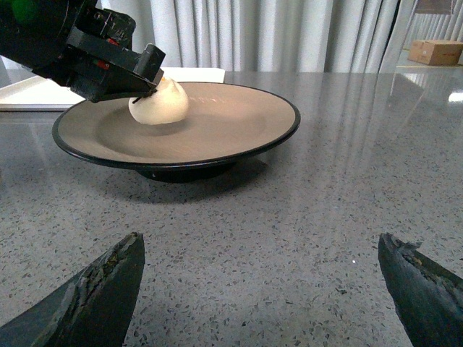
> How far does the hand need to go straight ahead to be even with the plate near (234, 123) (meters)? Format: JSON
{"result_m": 0.232}
